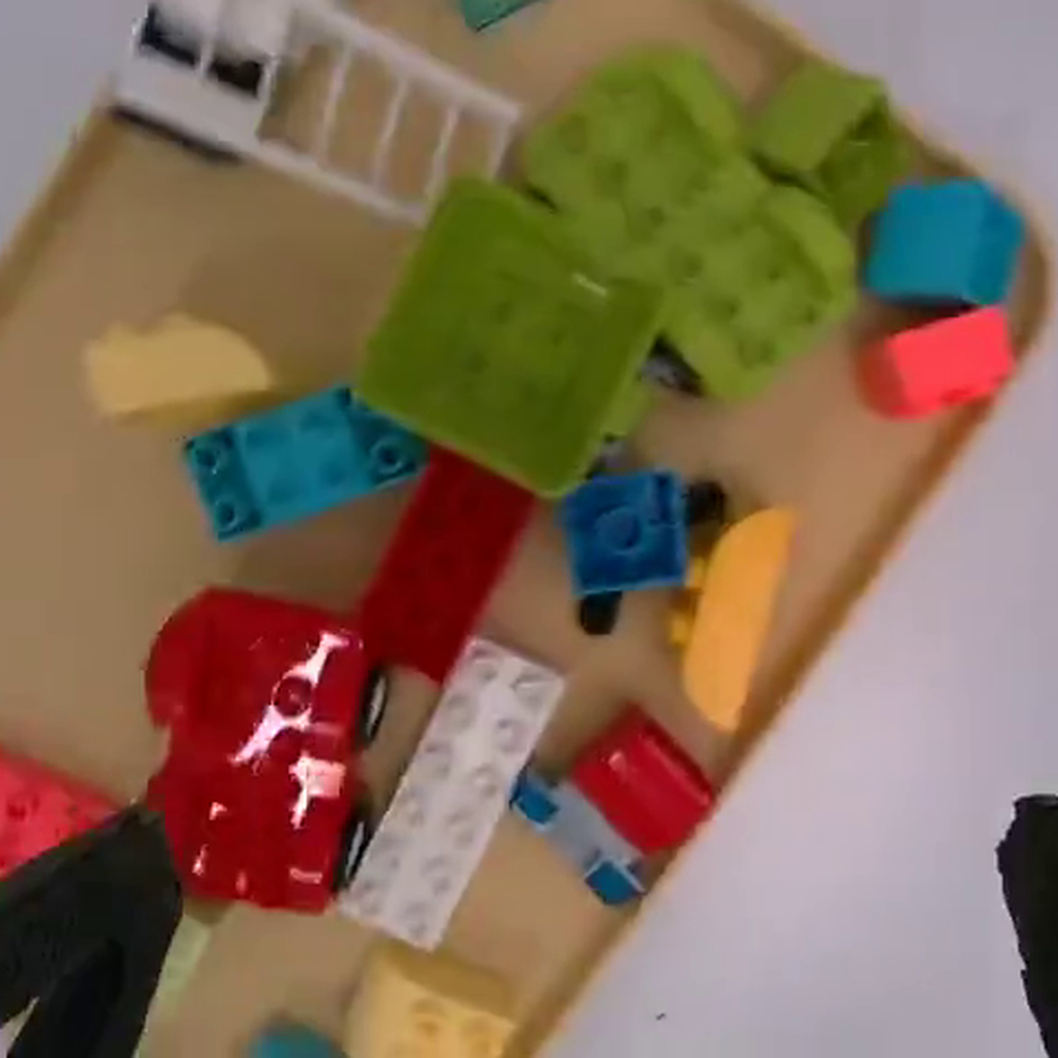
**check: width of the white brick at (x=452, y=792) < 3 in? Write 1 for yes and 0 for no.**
1

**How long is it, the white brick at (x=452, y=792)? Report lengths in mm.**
About 99 mm.

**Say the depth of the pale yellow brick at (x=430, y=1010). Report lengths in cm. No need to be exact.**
About 26 cm.

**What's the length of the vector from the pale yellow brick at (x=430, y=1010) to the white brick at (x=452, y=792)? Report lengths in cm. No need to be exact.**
About 7 cm.

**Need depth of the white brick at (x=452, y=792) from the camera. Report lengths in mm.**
About 261 mm.

